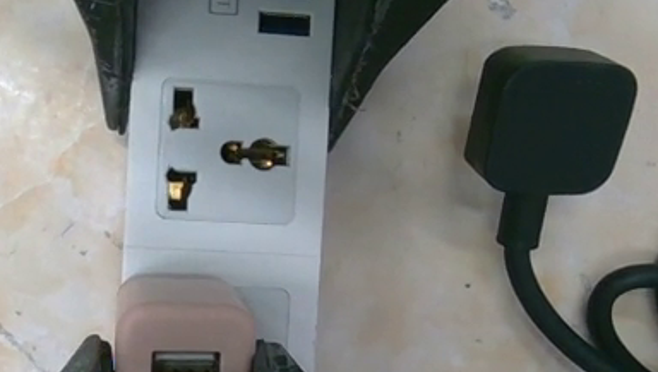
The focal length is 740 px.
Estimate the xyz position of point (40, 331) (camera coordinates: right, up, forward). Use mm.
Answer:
(-81, -41, 197)

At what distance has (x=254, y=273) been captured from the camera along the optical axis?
0.179 metres

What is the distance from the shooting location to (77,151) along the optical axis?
7.99 inches

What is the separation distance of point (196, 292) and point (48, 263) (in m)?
0.074

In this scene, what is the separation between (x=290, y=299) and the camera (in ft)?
0.592

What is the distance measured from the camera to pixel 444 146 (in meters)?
0.227

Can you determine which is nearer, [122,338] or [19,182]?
[122,338]

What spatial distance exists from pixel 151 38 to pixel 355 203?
0.254ft

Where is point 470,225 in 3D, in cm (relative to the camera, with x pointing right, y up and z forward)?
(4.1, -1.2, 22.7)

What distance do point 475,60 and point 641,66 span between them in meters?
0.052

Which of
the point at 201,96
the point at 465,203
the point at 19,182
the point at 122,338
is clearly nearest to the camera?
the point at 122,338

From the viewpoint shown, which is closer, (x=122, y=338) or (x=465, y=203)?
(x=122, y=338)

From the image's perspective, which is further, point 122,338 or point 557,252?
point 557,252

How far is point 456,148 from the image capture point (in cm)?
22.8

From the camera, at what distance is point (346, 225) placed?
21.9 cm

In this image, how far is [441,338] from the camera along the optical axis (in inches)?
8.78

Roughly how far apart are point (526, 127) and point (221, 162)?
0.076 m

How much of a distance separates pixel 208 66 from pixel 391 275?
84 mm

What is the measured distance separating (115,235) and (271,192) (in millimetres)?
53

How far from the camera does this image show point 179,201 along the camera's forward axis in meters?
0.176

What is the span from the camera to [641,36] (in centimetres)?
24.3

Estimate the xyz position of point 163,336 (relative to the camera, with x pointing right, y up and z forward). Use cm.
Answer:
(-2.9, -2.7, 12.8)

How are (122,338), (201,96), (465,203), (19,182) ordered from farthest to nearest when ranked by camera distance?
1. (465,203)
2. (19,182)
3. (201,96)
4. (122,338)
